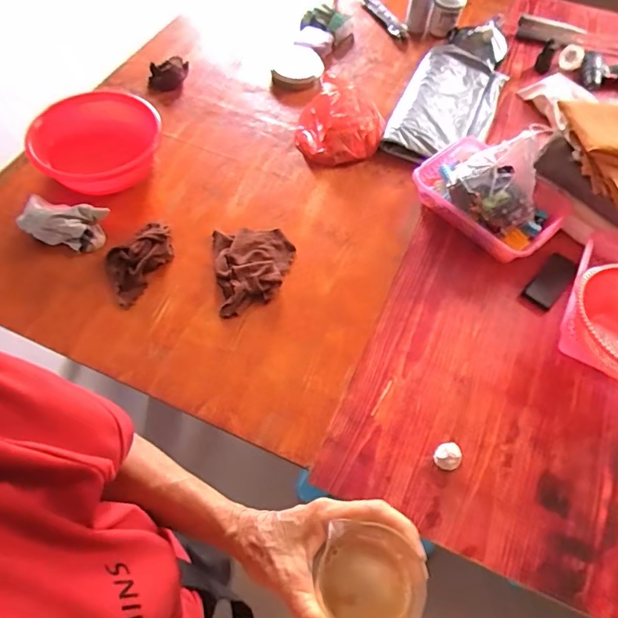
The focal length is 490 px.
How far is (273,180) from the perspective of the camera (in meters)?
1.147

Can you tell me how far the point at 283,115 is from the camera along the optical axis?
4.141 feet

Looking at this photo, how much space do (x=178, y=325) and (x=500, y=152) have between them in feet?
2.360

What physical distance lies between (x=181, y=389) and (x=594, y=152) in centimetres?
93.3

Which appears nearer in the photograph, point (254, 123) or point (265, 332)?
point (265, 332)

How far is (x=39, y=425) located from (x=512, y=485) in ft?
2.500

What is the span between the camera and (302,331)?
0.936m

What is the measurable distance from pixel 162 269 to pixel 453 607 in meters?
1.307

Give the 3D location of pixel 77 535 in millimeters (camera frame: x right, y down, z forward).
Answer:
(-136, 133, 285)

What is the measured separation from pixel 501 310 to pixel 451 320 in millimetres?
110

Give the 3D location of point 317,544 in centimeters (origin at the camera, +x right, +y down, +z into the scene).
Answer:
(0.6, 16.8, 34.6)

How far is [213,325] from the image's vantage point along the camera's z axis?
0.940 m

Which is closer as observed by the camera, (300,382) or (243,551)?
(243,551)

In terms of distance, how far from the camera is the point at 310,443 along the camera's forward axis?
82.9 centimetres

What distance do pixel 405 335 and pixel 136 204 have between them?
2.108ft

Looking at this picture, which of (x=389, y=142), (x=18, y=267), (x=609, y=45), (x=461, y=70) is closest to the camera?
(x=18, y=267)

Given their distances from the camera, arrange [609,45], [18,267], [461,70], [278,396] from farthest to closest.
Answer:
[609,45] → [461,70] → [18,267] → [278,396]

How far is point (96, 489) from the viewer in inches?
11.81

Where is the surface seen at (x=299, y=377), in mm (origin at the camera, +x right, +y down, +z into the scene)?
(-18, 125, 890)

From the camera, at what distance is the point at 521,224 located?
1036 mm

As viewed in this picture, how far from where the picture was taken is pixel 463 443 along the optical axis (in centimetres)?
84.4

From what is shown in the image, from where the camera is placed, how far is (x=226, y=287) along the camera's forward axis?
3.138ft
